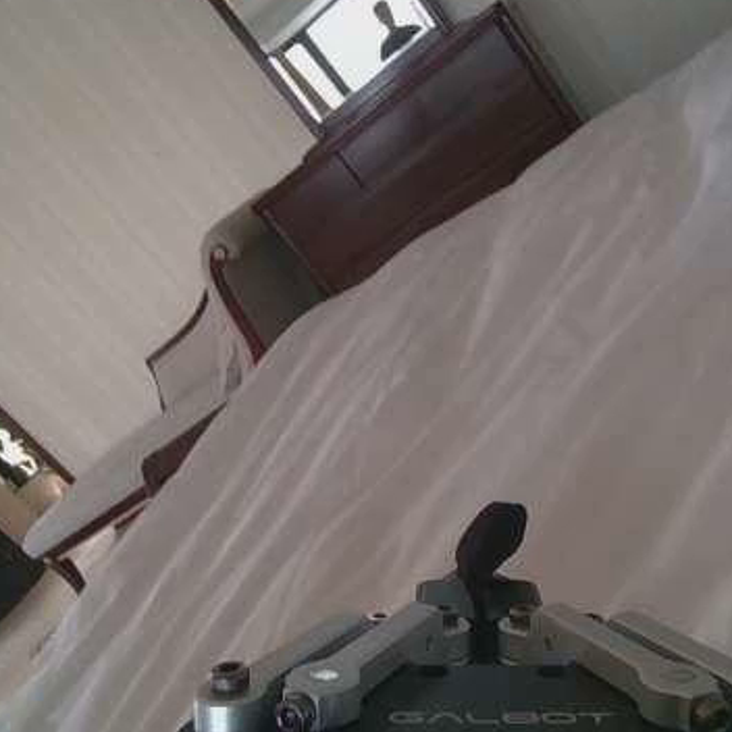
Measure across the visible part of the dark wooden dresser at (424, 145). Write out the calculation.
True size ~ 112.8 cm
Edges: (289, 245), (538, 61)
Size in the image = sqrt((538 - 289)**2 + (245 - 61)**2) = 310 px
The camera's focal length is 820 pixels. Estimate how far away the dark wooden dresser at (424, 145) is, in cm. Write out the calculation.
Depth = focal length * true size / size in the image = 820 * 112.8 / 310 = 298.4 cm
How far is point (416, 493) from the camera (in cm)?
60.2
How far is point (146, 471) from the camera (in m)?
1.863
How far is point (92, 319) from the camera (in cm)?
398.7
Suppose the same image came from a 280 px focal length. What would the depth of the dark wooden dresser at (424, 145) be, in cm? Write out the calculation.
Depth = focal length * true size / size in the image = 280 * 112.8 / 310 = 101.9 cm
